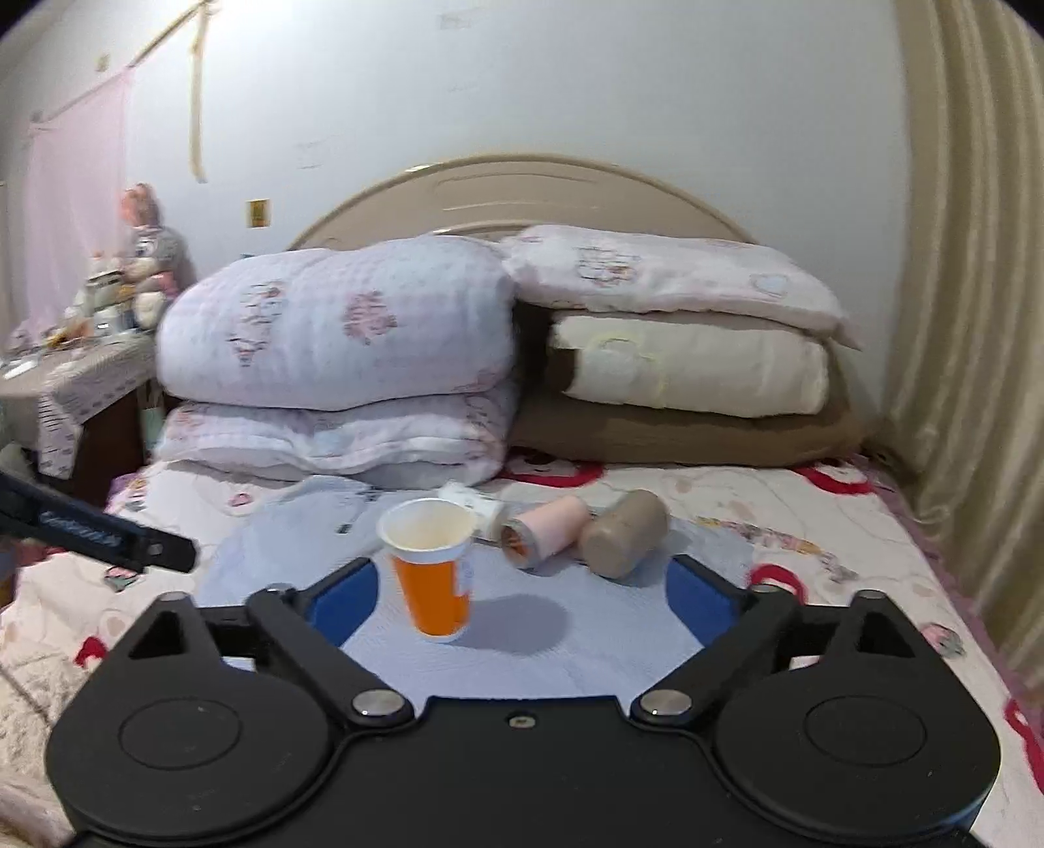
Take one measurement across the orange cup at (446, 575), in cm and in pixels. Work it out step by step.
Actual span ≈ 13.6 cm
Edges: (416, 499), (466, 625)
Span in the image = √((466 - 416)² + (625 - 499)²) = 136 px
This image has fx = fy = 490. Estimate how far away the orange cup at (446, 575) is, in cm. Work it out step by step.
Distance = focal length × actual span / span in the image = 490 × 13.6 / 136 = 49.0 cm
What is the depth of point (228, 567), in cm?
54.7
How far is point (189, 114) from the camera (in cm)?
99.7
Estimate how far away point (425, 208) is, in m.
1.046
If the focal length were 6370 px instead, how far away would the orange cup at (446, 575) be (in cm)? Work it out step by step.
Distance = focal length × actual span / span in the image = 6370 × 13.6 / 136 = 637.0 cm
